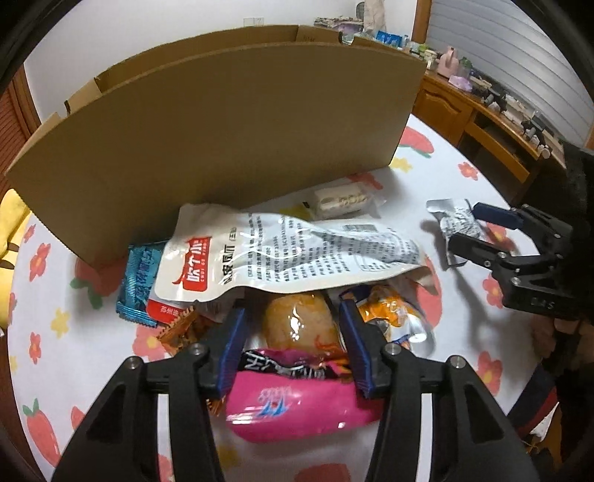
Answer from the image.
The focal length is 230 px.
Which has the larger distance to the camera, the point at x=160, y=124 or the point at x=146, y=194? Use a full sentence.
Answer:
Comparing the point at x=146, y=194 and the point at x=160, y=124, the more distant object is the point at x=146, y=194.
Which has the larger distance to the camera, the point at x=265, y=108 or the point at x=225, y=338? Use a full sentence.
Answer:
Comparing the point at x=225, y=338 and the point at x=265, y=108, the more distant object is the point at x=265, y=108.
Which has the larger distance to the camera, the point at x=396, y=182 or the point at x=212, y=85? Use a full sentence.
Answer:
Comparing the point at x=212, y=85 and the point at x=396, y=182, the more distant object is the point at x=396, y=182.
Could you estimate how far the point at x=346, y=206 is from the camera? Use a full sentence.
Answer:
Measured from the camera, the point at x=346, y=206 is 170 millimetres away.
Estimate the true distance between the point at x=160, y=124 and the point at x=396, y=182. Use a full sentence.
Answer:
A straight line from the point at x=160, y=124 to the point at x=396, y=182 would be 205 millimetres long.
